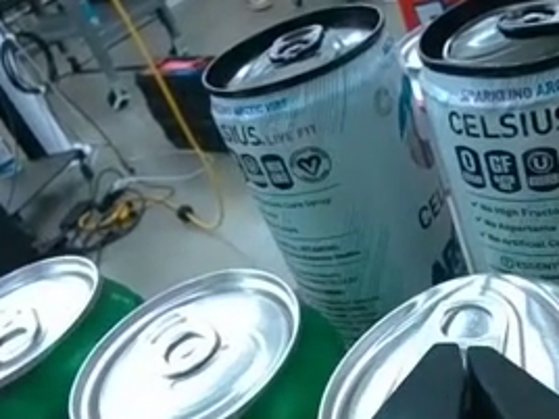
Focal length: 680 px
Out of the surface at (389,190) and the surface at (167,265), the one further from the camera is the surface at (167,265).
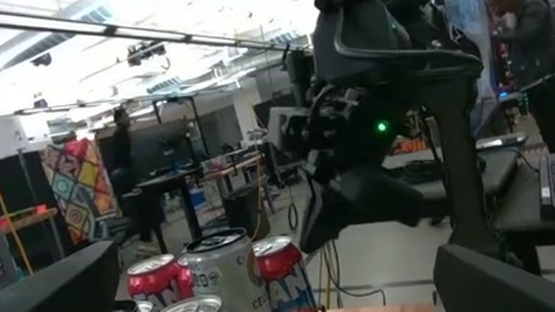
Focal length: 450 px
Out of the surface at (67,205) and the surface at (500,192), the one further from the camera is the surface at (67,205).
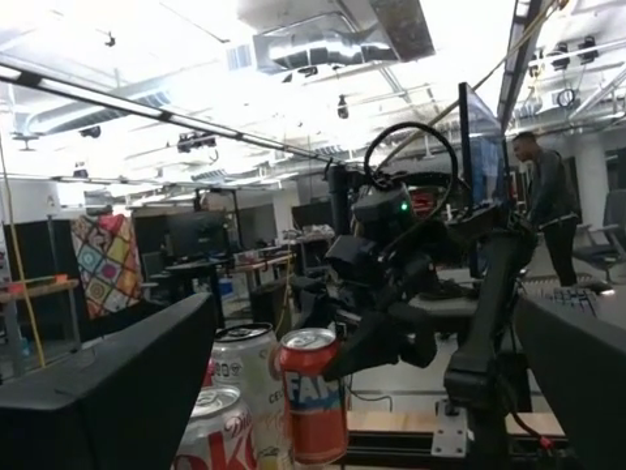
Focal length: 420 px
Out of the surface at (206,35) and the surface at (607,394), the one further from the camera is the surface at (206,35).
